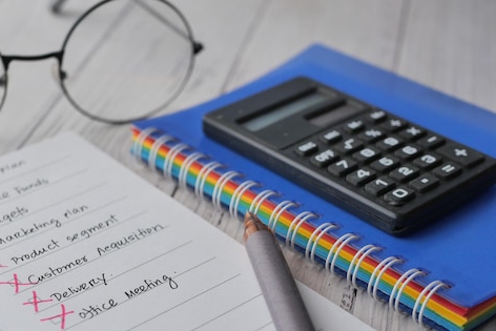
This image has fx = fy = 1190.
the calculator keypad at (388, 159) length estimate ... 5 centimeters
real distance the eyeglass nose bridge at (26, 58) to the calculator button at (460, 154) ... 14 centimeters
